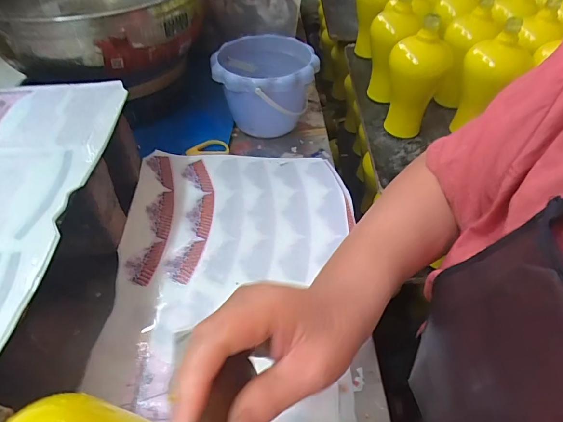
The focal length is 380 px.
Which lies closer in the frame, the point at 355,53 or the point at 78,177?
the point at 78,177

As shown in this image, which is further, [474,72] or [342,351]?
[474,72]

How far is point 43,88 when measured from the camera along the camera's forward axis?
44.1cm

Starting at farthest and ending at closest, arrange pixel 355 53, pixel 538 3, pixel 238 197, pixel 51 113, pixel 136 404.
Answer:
pixel 355 53 > pixel 538 3 > pixel 238 197 > pixel 51 113 > pixel 136 404

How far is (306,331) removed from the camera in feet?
0.709

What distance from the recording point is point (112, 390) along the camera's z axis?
0.343 meters

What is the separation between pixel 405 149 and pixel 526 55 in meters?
0.257

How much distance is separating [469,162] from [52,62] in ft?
1.557

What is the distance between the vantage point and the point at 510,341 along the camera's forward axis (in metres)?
0.205

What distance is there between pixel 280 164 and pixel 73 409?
42.3cm

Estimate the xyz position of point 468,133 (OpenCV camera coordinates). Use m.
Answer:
(0.160, -0.067, 0.327)

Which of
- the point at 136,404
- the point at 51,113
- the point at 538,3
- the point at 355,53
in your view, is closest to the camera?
the point at 136,404

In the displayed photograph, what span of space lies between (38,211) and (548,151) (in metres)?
0.369

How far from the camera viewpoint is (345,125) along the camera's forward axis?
122.0 cm

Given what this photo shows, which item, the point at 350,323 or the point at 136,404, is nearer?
the point at 350,323

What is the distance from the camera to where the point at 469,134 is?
1.064ft

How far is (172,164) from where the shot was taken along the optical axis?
539mm

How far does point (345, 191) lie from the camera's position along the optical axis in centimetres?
52.7

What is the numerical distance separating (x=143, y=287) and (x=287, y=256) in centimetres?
16.3

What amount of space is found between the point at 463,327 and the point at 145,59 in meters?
0.465

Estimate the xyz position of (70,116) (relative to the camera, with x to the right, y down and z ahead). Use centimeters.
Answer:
(-22.3, -10.0, 40.4)

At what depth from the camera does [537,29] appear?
726 mm

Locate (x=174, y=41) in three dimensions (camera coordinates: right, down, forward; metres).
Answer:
(-0.136, -0.216, 0.487)
